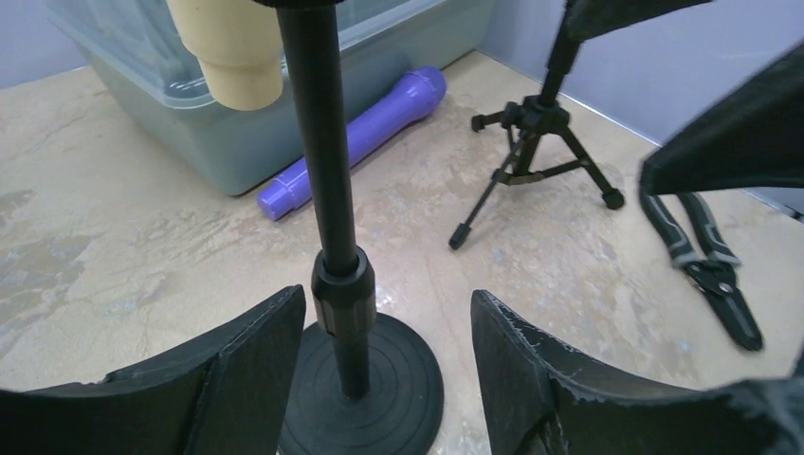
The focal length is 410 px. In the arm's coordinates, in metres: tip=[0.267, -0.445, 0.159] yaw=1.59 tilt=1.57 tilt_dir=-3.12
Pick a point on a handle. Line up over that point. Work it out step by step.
Handle: pixel (710, 241)
Going straight down, the gripper lands at: (385, 411)
Gap right in the image ≈ 0.272 m
Gap up in the image ≈ 0.143 m
Image right, in the arm's axes = (cos(yaw), sin(yaw)) = (cos(1.59), sin(1.59)) = (-0.019, 1.000)
Image up, in the arm's axes = (-sin(yaw), cos(yaw)) = (-1.000, -0.019)
Move = gap right × image right + gap up × image up = 0.272 × (-0.019, 1.000) + 0.143 × (-1.000, -0.019) = (-0.148, 0.269) m
New position = tip + move = (0.267, -0.445) + (-0.148, 0.269) = (0.119, -0.176) m
Distance to move = √((-0.148)² + 0.269²) = 0.307 m
Lined up to begin with (within 0.02 m)? 0.307 ≥ 0.02, so no
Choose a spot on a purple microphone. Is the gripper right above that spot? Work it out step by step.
Purple microphone: pixel (411, 101)
Going straight down, the gripper lands at: (385, 411)
Gap right in the image ≈ 0.015 m
Gap up in the image ≈ 0.285 m
Image right, in the arm's axes = (cos(yaw), sin(yaw)) = (cos(1.59), sin(1.59)) = (-0.019, 1.000)
Image up, in the arm's axes = (-sin(yaw), cos(yaw)) = (-1.000, -0.019)
Move = gap right × image right + gap up × image up = 0.015 × (-0.019, 1.000) + 0.285 × (-1.000, -0.019) = (-0.285, 0.010) m
New position = tip + move = (0.267, -0.445) + (-0.285, 0.010) = (-0.018, -0.435) m
Distance to move = √((-0.285)² + 0.010²) = 0.285 m
Lined up (within 0.02 m)? 0.285 ≥ 0.02, so no
